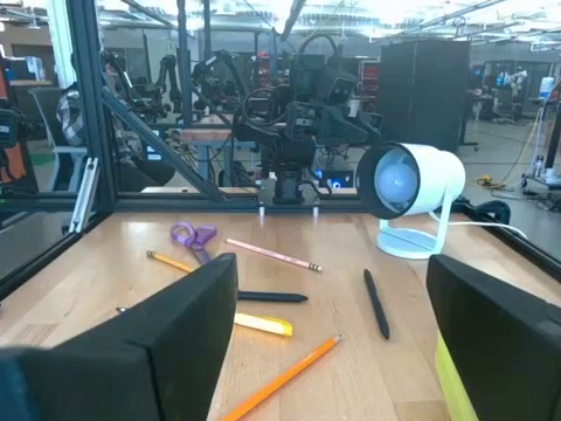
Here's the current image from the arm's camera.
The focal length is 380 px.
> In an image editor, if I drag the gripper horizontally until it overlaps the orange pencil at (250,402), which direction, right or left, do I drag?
left
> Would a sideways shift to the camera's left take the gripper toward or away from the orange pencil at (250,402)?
toward
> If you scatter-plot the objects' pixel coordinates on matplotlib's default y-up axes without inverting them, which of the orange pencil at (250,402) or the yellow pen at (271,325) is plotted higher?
the orange pencil
